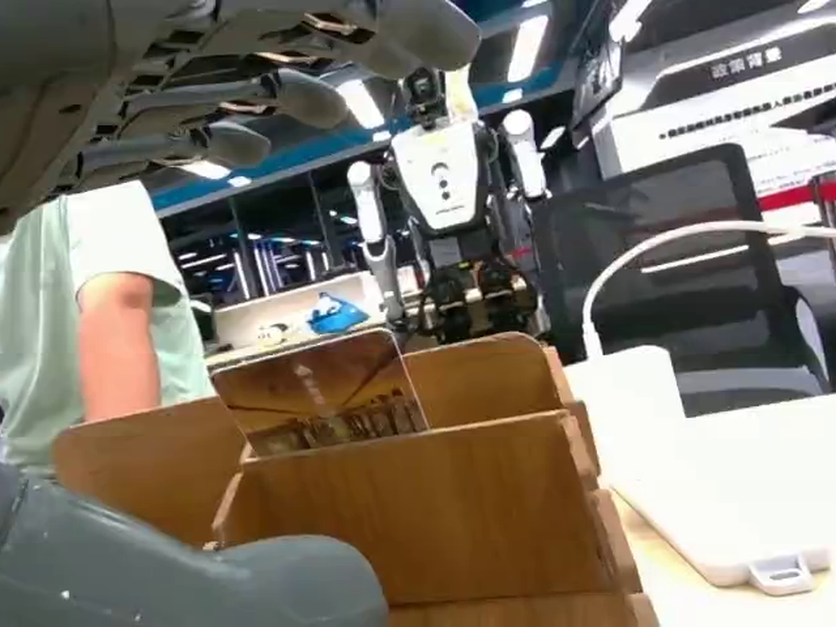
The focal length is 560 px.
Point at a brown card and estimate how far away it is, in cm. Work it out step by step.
Position in the image: (324, 395)
Opposite edges: (236, 420), (407, 377)
Apparent size = √((407 − 236)² + (420 − 377)²) = 176 px
Real size ≈ 5.1 cm
Depth = focal length × real size ÷ apparent size = 560 × 5.1 ÷ 176 = 16.2 cm
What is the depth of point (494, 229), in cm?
223.4
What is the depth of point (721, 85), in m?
5.005
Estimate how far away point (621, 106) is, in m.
5.168
